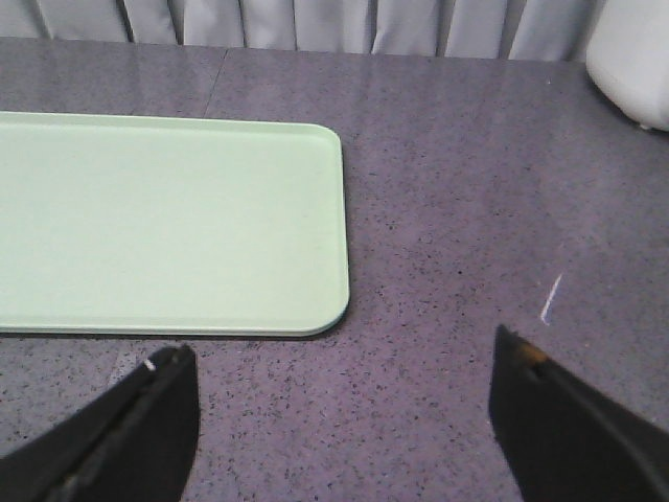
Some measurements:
Question: Checking: how far is the tray near 147,225 from my camera right now? Answer in centimetres. A rough figure will do.
Answer: 41 centimeters

Question: Checking alignment with the tray near 147,225: does the arm go left or right?
Answer: left

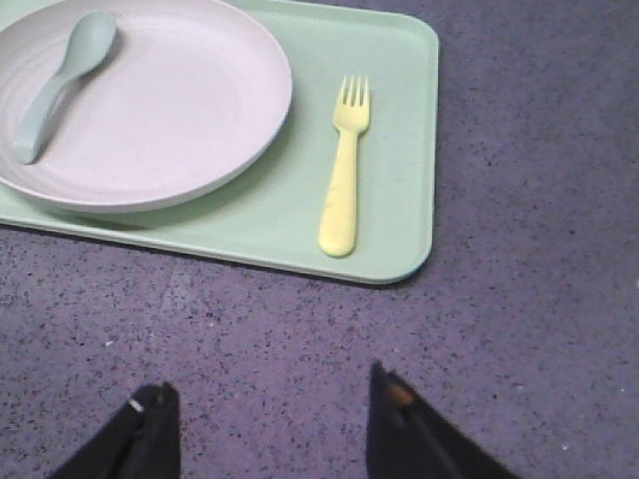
Question: Checking: how far is the tray near 258,220 from my camera right now? Answer in centimetres. A rough figure will do.
Answer: 37 centimeters

Question: Checking alignment with the fork near 351,106: does the arm go left or right?
Answer: right

